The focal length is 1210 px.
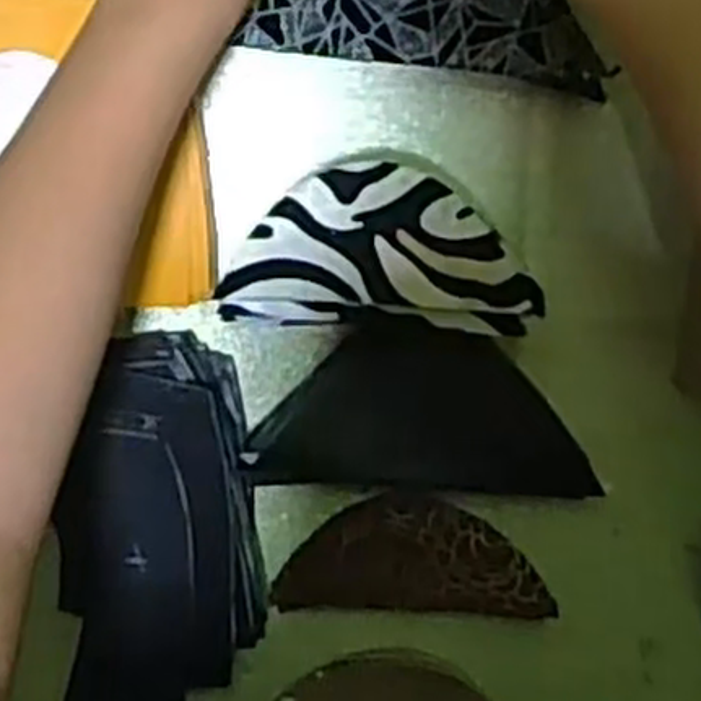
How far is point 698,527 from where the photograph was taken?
20.97 inches

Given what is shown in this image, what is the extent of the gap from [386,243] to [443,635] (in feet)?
0.65

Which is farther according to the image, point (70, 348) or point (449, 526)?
point (449, 526)

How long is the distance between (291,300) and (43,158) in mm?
112

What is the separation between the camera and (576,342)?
53.6 cm

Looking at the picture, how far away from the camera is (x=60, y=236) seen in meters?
0.38

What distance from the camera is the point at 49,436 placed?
37.3 centimetres

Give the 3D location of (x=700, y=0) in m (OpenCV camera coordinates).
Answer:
(0.113, -0.113, 0.383)

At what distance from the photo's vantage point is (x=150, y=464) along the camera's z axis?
0.51 meters

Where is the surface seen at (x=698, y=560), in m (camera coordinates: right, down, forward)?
(0.155, 0.094, 0.534)

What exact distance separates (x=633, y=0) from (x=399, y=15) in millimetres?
122

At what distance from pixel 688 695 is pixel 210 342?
0.27m

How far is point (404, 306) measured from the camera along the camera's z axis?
45.4 cm

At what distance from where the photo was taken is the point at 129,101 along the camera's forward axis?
39.6 centimetres

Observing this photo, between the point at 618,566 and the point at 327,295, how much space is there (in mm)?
195

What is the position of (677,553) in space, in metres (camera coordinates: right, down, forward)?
(0.146, 0.091, 0.536)

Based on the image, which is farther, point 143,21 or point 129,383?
point 129,383

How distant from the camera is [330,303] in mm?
455

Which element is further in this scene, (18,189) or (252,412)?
(252,412)

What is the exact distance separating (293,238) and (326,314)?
3.3cm

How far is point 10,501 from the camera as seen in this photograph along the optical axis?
14.08 inches
